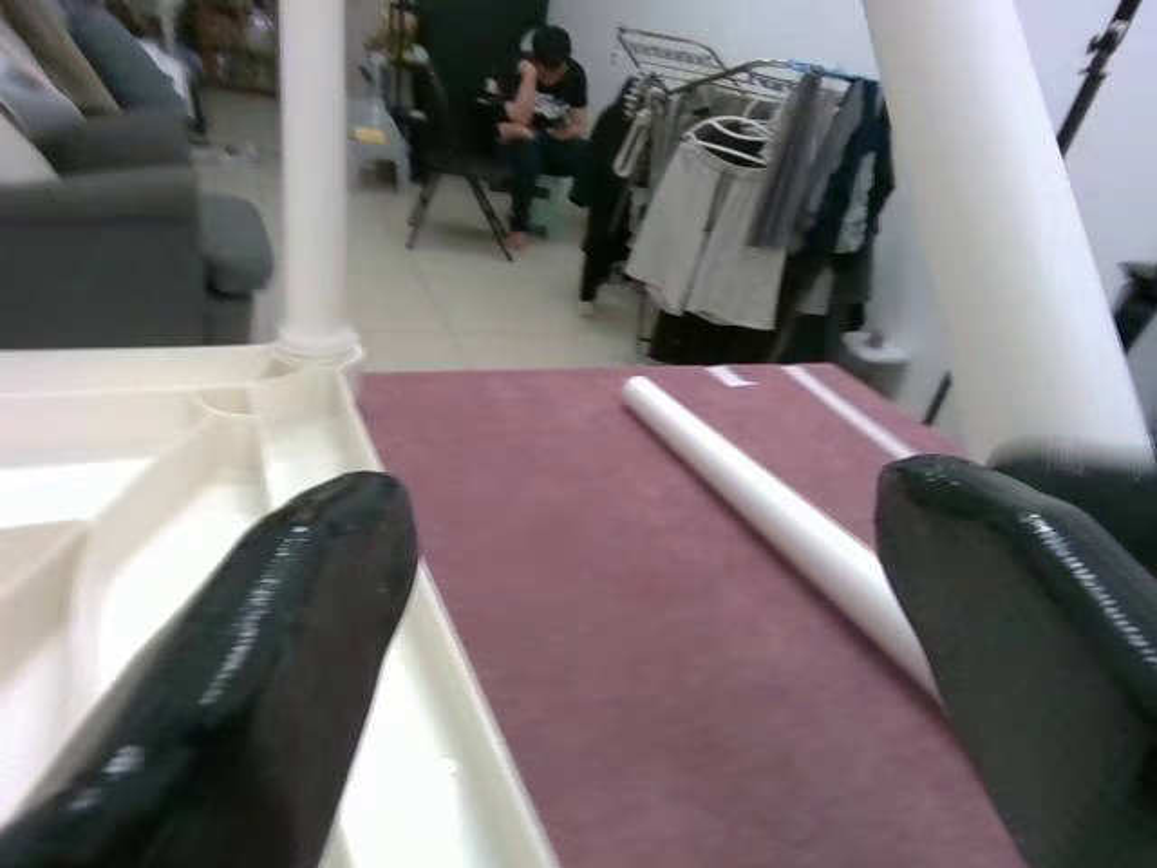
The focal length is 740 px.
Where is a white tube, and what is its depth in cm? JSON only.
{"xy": [825, 552], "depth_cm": 39.7}
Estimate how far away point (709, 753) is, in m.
0.300
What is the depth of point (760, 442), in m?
0.582
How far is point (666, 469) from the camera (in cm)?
50.7
